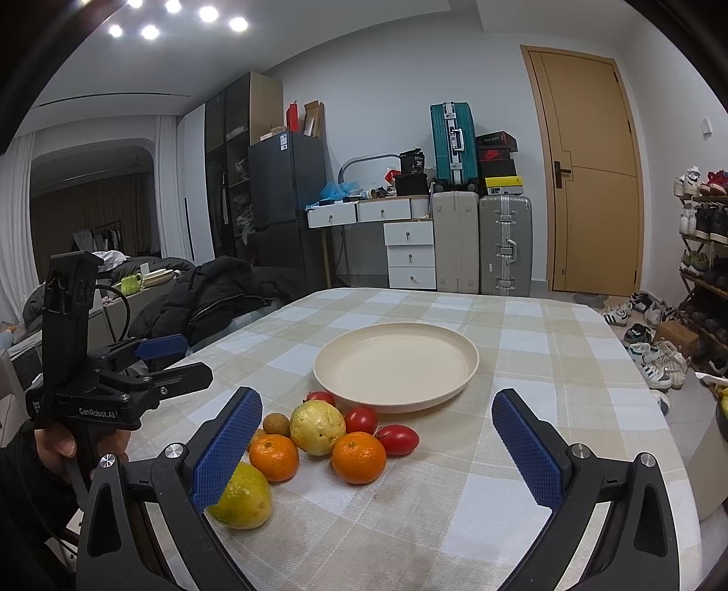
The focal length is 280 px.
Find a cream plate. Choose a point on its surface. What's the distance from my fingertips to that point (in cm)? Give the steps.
Where the fingertips would meet: pixel (379, 391), depth ≈ 12.9 cm
Cream plate: pixel (395, 366), depth ≈ 37.5 cm
Forward = object depth − fingertip depth = 37.5 − 12.9 = 24.6 cm
Right of the fingertips ≈ 2.4 cm
Down from the fingertips ≈ 3.3 cm
Straight-line distance = √(forward² + right² + down²) = √(24.6² + 2.4² + 3.3²) = 24.9 cm
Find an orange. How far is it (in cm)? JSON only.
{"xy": [357, 456], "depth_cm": 19.1}
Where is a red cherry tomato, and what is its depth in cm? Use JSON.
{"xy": [398, 440], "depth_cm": 21.8}
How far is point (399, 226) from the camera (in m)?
1.966
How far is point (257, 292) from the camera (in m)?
0.977
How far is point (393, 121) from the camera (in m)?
2.070
